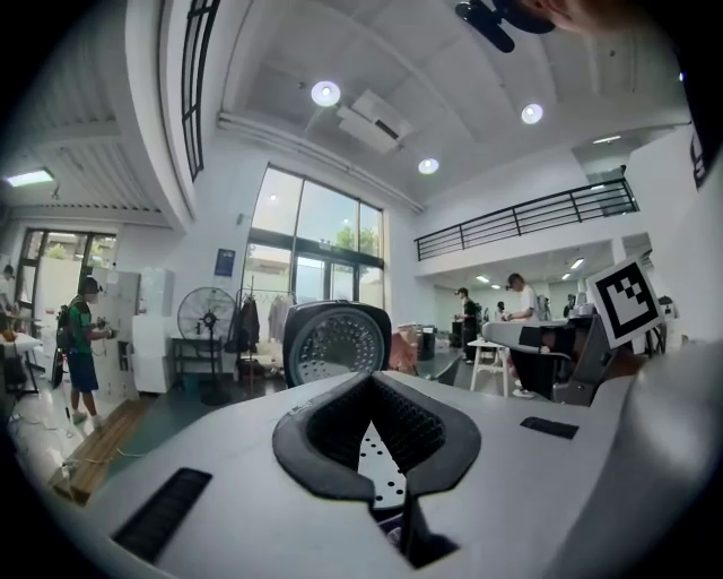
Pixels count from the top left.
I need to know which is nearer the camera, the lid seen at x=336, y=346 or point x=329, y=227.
The lid seen at x=336, y=346 is the nearer one.
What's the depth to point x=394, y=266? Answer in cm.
I'd estimate 490 cm.
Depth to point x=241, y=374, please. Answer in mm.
The camera is 2156 mm from point x=241, y=374.
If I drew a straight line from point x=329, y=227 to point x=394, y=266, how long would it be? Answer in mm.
I get 2112 mm.
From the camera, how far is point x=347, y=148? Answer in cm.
393 cm from the camera.
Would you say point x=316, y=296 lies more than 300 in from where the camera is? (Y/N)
N
